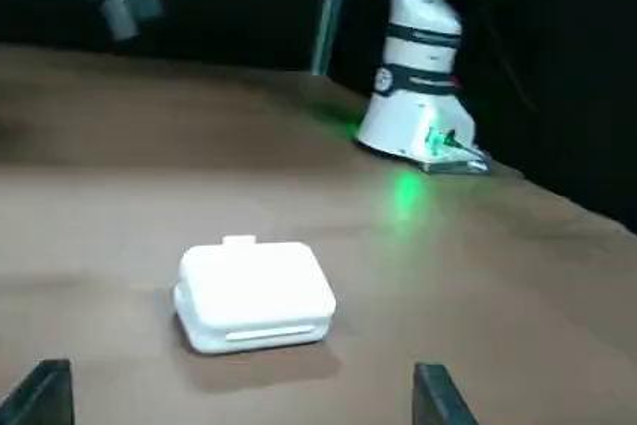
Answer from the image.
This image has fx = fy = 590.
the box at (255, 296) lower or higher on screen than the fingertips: Higher.
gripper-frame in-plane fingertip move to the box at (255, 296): Left by 1.1cm, down by 6.4cm.
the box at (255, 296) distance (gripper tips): 26.0cm.
